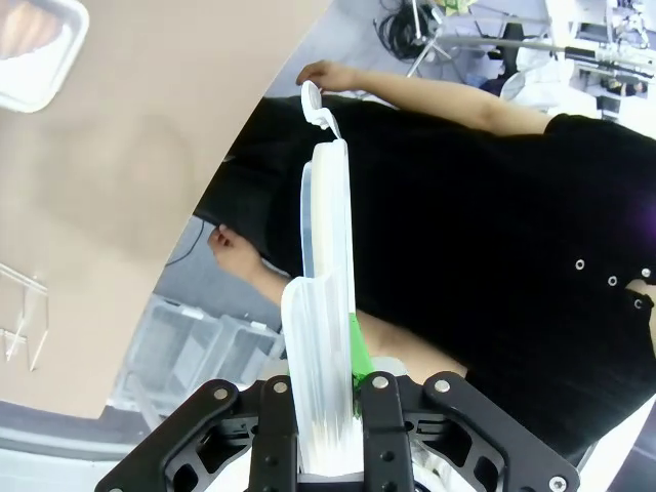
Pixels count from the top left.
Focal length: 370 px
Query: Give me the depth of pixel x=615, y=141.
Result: Roughly 32.4 cm
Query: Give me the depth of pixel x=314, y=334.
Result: Roughly 10.5 cm
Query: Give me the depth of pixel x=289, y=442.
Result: Roughly 8.4 cm
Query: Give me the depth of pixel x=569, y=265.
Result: Roughly 33.6 cm
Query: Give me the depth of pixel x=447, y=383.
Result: Roughly 10.2 cm
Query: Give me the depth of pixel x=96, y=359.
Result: Roughly 48.6 cm
